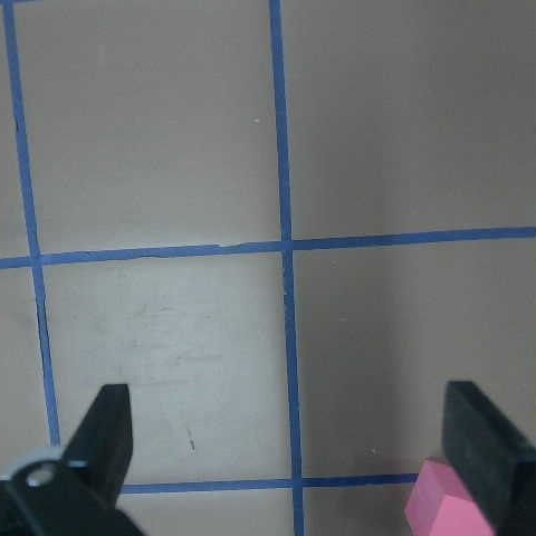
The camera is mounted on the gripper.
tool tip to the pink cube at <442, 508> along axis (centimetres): 25
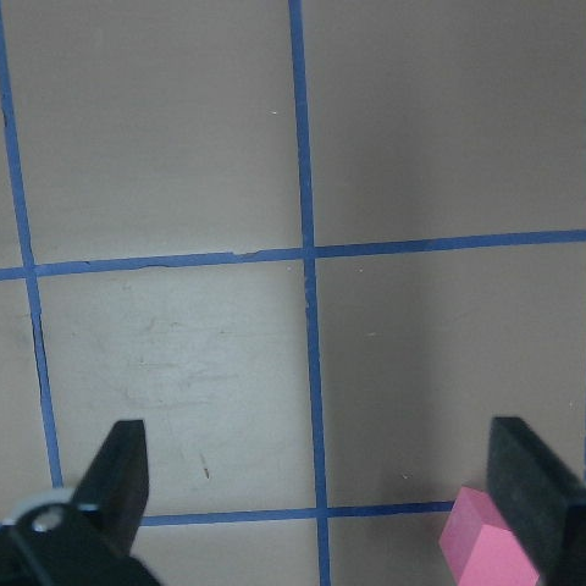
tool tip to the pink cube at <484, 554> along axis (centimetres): 25
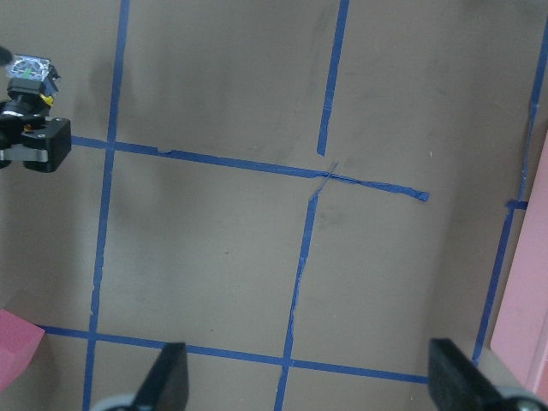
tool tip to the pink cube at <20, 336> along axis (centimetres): 28
